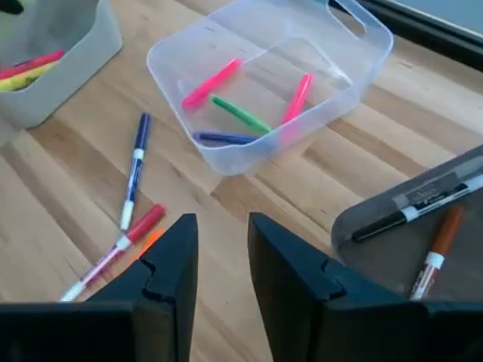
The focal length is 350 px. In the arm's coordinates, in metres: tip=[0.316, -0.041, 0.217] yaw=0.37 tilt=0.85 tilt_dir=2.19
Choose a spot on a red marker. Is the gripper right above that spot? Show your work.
Red marker: at (148, 221)
Spot straight below the gripper: (275, 298)
Error right in the picture ≈ -0.118 m
Error up in the picture ≈ 0.076 m
Picture right, in the arm's axes = (cos(yaw), sin(yaw)) = (cos(0.37), sin(0.37)) = (0.932, 0.362)
Picture up, in the arm's axes = (-sin(yaw), cos(yaw)) = (-0.362, 0.932)
Move = error right × picture right + error up × picture up = -0.118 × (0.932, 0.362) + 0.076 × (-0.362, 0.932) = (-0.137, 0.028) m
Goal = tip + move = (0.316, -0.041) + (-0.137, 0.028) = (0.179, -0.013) m
Length of the move = √((-0.137)² + 0.028²) = 0.140 m
Lined up (within 0.02 m)? 0.140 ≥ 0.02, so no
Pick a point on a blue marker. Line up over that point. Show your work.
Blue marker: at (144, 128)
Spot straight below the gripper: (275, 298)
Error right in the picture ≈ -0.127 m
Error up in the picture ≈ 0.183 m
Picture right, in the arm's axes = (cos(yaw), sin(yaw)) = (cos(0.37), sin(0.37)) = (0.932, 0.362)
Picture up, in the arm's axes = (-sin(yaw), cos(yaw)) = (-0.362, 0.932)
Move = error right × picture right + error up × picture up = -0.127 × (0.932, 0.362) + 0.183 × (-0.362, 0.932) = (-0.185, 0.125) m
Goal = tip + move = (0.316, -0.041) + (-0.185, 0.125) = (0.131, 0.084) m
Length of the move = √((-0.185)² + 0.125²) = 0.223 m
Lined up before moving (within 0.02 m)? 0.223 ≥ 0.02, so no
